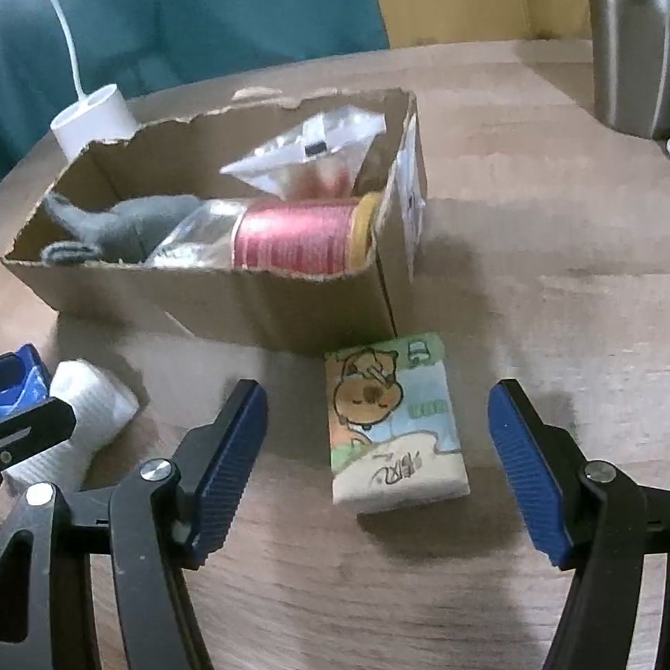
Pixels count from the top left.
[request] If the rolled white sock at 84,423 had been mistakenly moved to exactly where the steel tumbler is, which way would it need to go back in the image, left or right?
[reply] Left
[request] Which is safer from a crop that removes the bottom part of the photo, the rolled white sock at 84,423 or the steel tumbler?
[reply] The steel tumbler
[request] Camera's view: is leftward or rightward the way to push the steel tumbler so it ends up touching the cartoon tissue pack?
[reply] Leftward
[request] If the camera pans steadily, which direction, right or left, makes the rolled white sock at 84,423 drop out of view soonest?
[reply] Right
